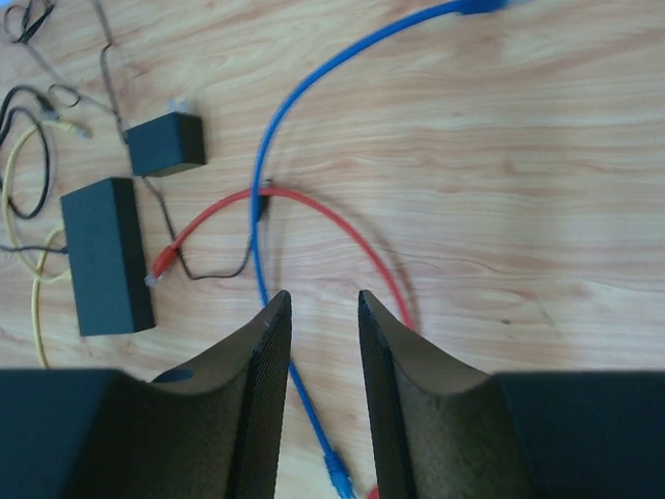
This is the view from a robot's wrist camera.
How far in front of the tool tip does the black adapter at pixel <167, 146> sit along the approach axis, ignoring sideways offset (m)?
0.208
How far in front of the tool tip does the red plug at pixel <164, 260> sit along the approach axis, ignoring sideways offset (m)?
0.158
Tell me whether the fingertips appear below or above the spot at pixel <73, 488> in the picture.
above
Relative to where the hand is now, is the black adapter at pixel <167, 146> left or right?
left
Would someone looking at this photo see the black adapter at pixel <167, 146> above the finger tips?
yes
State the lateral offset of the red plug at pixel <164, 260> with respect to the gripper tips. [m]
left: 0.155
